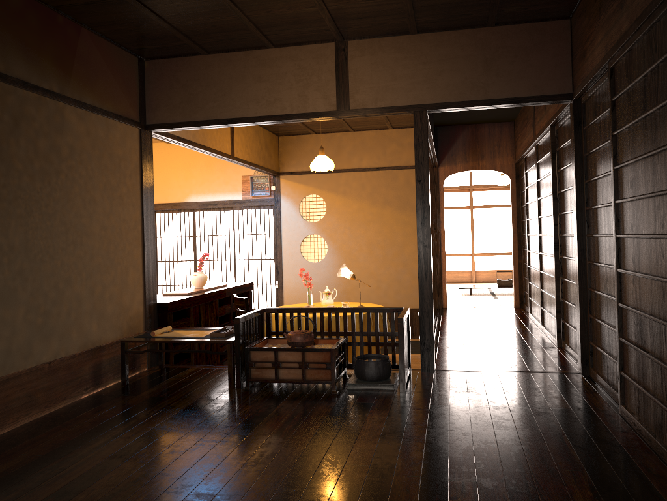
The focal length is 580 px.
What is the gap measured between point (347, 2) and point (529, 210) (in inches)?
159

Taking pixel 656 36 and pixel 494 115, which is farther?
pixel 494 115

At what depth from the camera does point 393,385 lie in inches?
155

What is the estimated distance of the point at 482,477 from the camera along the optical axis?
8.15 ft

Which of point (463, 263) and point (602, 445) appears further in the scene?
point (463, 263)

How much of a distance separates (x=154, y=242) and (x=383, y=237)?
409 cm

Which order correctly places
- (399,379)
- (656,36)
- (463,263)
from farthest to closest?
(463,263) → (399,379) → (656,36)

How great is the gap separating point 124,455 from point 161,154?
6.87 metres

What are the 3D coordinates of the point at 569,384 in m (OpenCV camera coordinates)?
(1.61, 1.03, 3.94)

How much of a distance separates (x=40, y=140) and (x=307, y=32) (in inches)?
80.3

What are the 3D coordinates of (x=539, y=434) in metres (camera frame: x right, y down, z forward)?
(1.06, 1.04, 2.99)

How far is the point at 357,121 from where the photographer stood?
7.82 meters

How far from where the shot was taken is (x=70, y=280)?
12.8ft

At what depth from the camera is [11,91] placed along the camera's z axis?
11.2 ft

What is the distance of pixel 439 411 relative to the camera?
11.2 feet

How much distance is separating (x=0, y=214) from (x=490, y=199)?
14498 millimetres

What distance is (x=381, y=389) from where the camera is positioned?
3948 mm

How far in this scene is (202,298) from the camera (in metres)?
5.66

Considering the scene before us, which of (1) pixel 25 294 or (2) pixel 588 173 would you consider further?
(2) pixel 588 173

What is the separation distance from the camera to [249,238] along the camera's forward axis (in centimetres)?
1075

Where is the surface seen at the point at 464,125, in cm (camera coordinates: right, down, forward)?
(186, -153, 816)

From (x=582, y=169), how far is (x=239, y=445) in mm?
3032

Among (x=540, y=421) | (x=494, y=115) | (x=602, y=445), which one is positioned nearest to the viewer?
(x=602, y=445)
